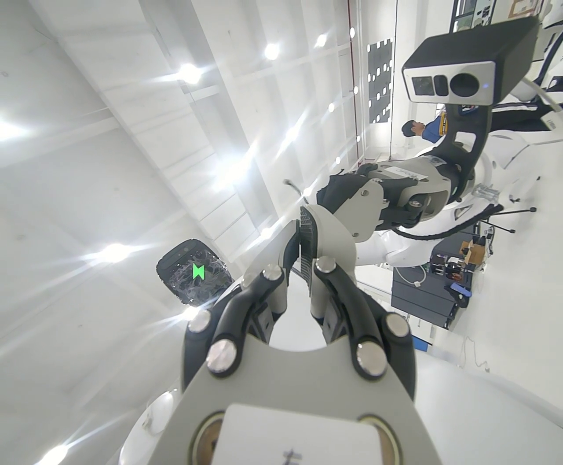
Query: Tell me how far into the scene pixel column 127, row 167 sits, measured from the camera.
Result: Approximately 3.59m.
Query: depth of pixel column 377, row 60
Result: Pixel column 377, row 60 sits about 6.61m away.
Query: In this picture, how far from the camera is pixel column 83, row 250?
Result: About 3.35m from the camera.
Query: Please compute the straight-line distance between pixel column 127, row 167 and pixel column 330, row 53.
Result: About 6.34m, straight-line.
